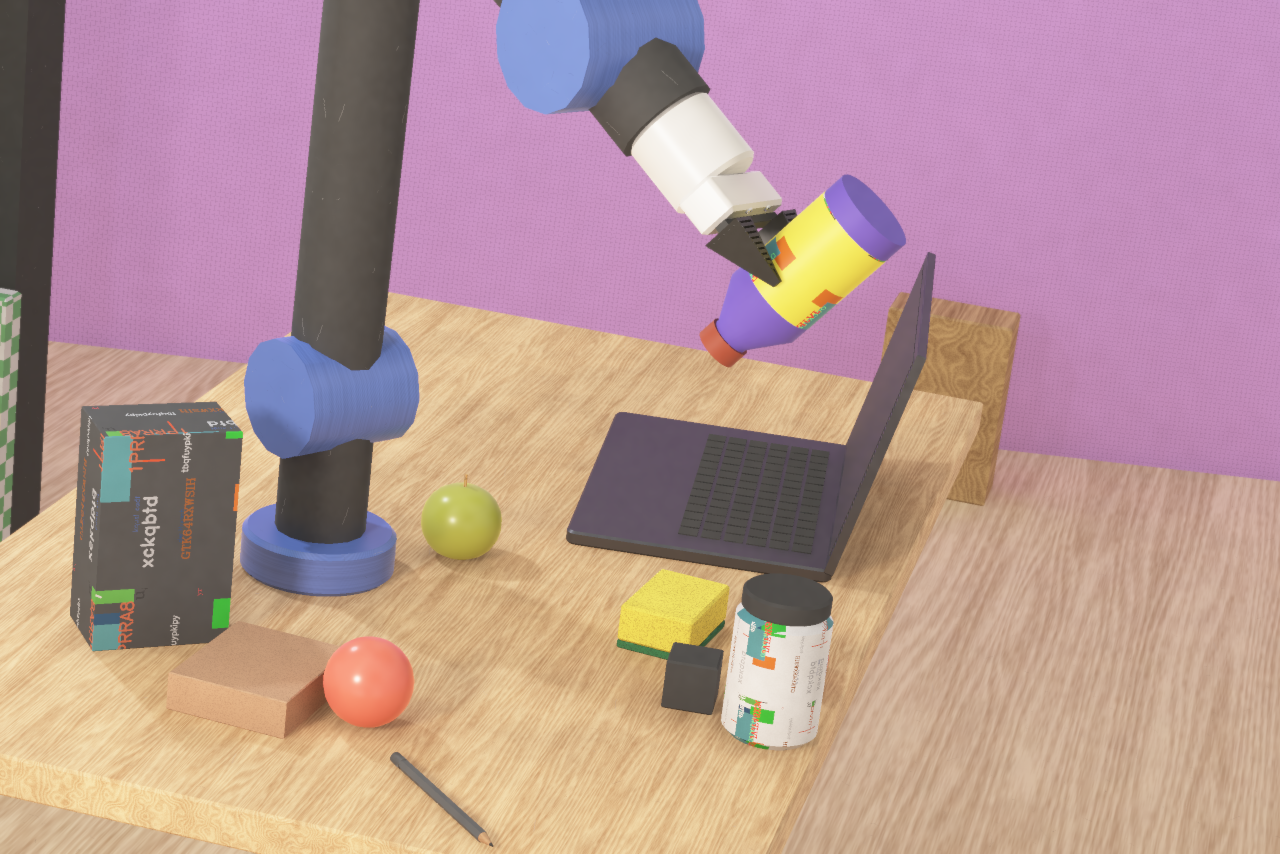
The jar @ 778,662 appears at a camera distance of 6.6 ft.
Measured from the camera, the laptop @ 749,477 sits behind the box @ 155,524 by 1.6 ft.
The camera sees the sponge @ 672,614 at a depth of 7.1 ft.
